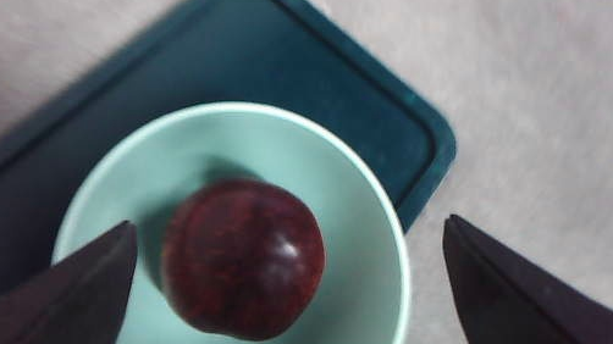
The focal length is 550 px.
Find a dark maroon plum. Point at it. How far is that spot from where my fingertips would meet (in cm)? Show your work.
Where the fingertips would meet: at (296, 233), depth ≈ 12.3 cm
Dark maroon plum: at (244, 258), depth ≈ 19.2 cm
Ahead = object depth − fingertip depth = 19.2 − 12.3 = 6.9 cm
Right of the fingertips ≈ -1.7 cm
Down from the fingertips ≈ 2.5 cm
Straight-line distance = √(ahead² + right² + down²) = √(6.9² + (-1.7)² + 2.5²) = 7.5 cm
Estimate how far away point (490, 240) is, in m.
0.11
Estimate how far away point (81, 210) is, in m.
0.19
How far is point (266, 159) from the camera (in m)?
0.25
